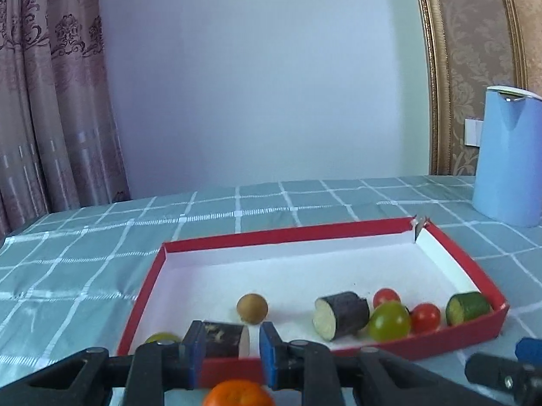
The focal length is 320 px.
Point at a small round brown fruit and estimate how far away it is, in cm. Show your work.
Pixel: (253, 308)
Endpoints: (240, 315), (265, 301)
Size in the image = √((265 - 240)² + (315 - 301)²) = 29 px
Real size ≈ 2.4 cm
Depth = focal length × real size / size in the image = 320 × 2.4 / 29 = 26.5 cm
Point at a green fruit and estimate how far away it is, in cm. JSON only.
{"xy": [390, 320], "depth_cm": 21.3}
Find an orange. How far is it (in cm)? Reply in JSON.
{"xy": [232, 398], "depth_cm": 16.8}
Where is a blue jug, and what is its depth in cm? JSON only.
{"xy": [502, 176], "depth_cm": 37.8}
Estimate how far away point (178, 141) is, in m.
1.184
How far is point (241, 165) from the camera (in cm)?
116.8
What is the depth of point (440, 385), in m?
0.064
